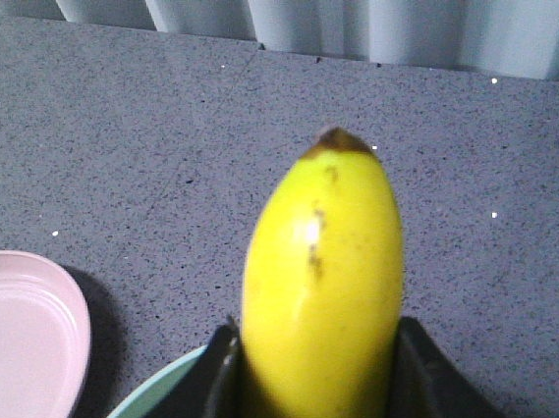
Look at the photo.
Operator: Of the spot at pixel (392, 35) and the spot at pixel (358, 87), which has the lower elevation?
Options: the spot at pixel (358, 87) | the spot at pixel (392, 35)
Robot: the spot at pixel (358, 87)
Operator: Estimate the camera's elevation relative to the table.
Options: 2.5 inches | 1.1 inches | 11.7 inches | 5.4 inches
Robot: 11.7 inches
